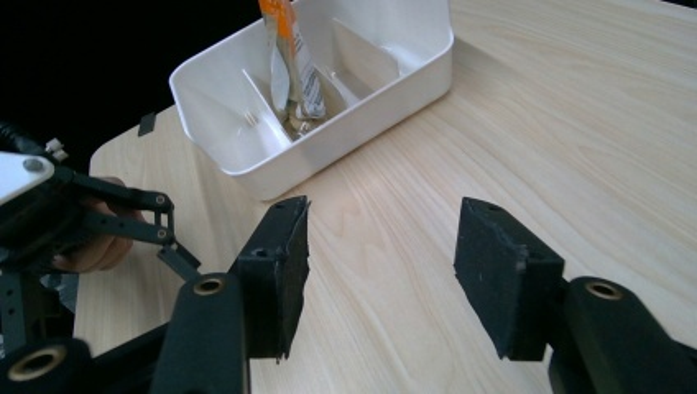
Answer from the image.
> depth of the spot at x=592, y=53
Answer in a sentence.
Its depth is about 12.3 inches.
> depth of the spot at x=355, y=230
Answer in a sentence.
Its depth is about 10.9 inches.
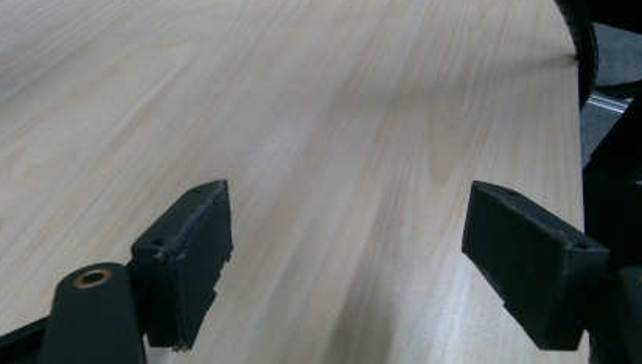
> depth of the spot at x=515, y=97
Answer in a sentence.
Its depth is about 7.9 inches.
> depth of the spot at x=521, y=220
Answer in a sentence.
Its depth is about 3.1 inches.
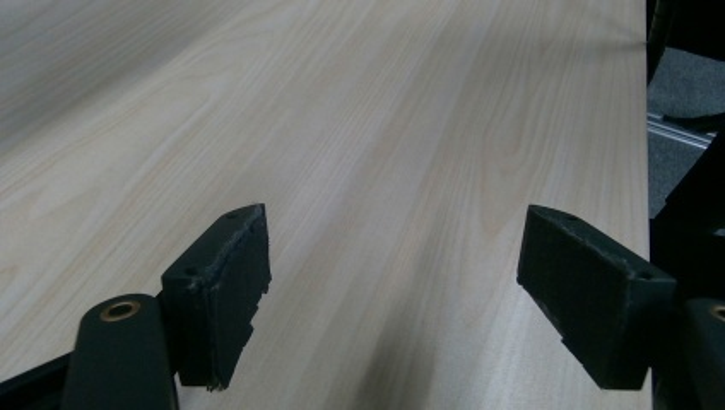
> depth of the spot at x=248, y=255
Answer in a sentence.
Its depth is about 3.3 inches.
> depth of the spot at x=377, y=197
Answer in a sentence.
Its depth is about 6.8 inches.
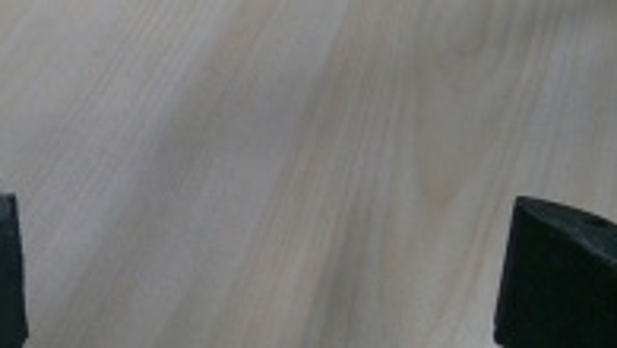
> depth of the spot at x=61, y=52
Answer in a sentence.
Its depth is about 7.0 inches.
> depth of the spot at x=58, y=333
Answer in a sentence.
Its depth is about 5.3 inches.
